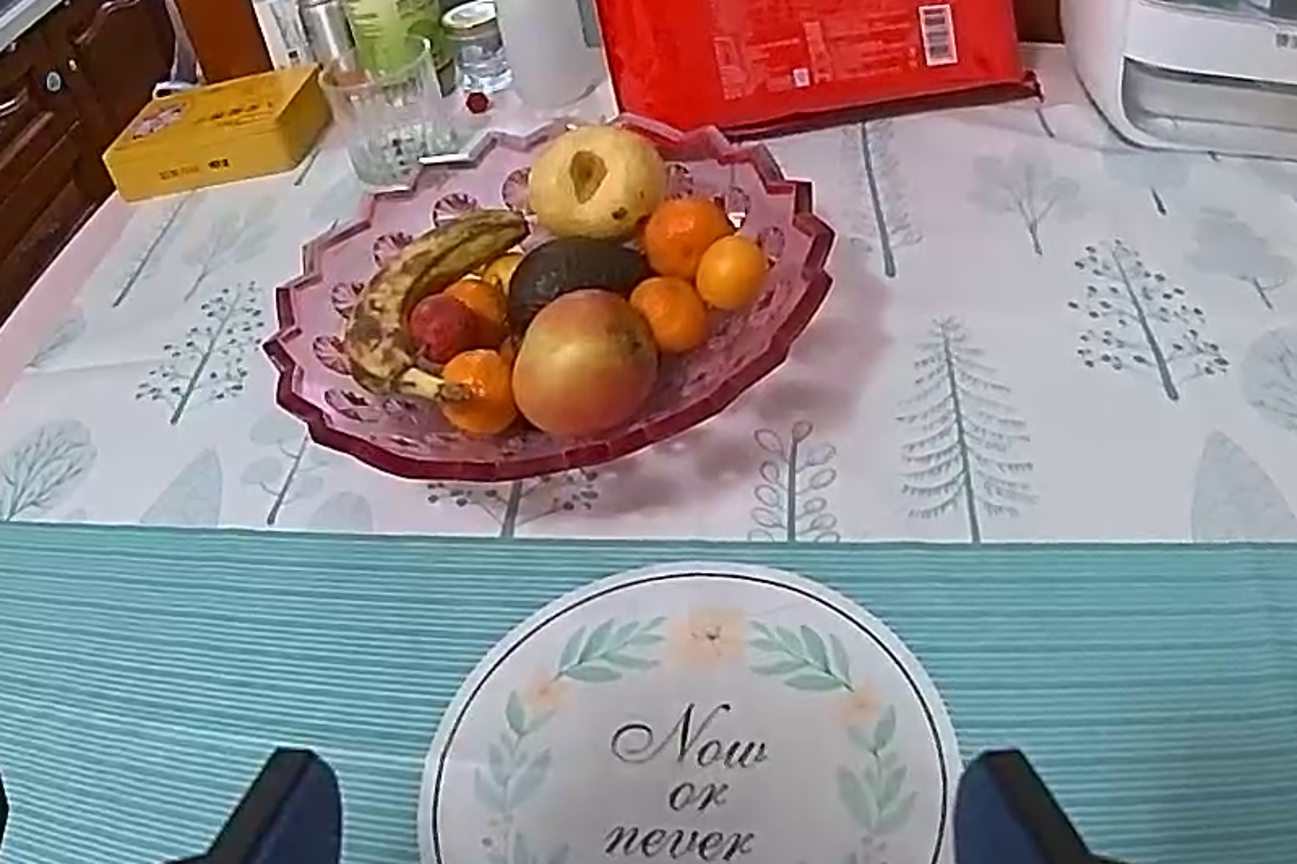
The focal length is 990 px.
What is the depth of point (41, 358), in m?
0.614
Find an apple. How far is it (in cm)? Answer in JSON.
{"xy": [583, 356], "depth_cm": 42.8}
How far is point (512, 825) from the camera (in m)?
0.359
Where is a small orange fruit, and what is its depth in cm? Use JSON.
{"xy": [674, 312], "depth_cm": 47.2}
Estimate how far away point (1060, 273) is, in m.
0.517
